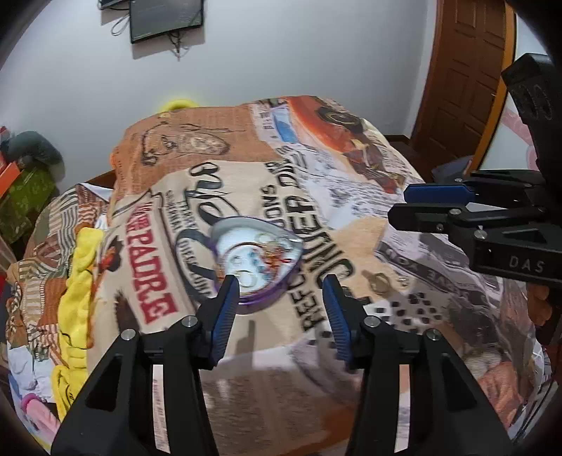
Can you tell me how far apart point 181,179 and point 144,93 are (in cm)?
105.2

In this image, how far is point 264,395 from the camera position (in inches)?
5.11

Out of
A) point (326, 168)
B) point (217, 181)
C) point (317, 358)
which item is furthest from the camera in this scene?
point (326, 168)

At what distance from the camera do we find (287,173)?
330mm

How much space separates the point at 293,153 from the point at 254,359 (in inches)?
13.96

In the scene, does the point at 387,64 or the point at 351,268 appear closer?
the point at 351,268

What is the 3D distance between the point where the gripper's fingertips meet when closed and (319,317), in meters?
0.068

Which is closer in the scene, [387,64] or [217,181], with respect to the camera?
[217,181]

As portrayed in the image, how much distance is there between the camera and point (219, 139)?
0.507 meters

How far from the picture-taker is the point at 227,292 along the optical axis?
0.331 feet

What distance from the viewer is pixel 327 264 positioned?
0.220 metres

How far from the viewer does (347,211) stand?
0.280 m

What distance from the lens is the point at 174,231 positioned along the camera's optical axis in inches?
9.58

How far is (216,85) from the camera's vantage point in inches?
40.83

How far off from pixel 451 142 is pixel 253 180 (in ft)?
6.477

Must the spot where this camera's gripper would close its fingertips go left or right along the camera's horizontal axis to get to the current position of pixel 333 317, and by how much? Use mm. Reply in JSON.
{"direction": "right", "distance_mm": 24}

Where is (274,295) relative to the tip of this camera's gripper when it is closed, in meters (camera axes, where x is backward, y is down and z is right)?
(-0.074, 0.033, -0.007)

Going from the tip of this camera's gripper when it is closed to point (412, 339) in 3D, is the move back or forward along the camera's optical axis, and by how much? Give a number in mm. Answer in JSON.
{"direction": "back", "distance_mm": 65}

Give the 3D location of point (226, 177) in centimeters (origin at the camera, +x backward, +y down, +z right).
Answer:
(-33.9, -7.9, -9.1)

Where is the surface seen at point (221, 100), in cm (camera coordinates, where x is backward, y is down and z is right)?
(-112.2, -77.1, -36.6)

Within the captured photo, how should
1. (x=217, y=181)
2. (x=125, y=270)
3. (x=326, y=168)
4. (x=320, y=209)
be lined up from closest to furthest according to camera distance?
(x=125, y=270)
(x=320, y=209)
(x=217, y=181)
(x=326, y=168)

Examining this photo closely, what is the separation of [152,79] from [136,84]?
0.339ft

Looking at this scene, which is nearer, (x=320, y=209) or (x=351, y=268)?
(x=351, y=268)

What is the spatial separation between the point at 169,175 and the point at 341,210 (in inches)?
12.13

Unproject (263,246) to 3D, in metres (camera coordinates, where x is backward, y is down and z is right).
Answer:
(-0.226, 0.022, -0.019)

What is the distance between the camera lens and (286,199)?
0.975ft

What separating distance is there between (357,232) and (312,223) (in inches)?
2.63
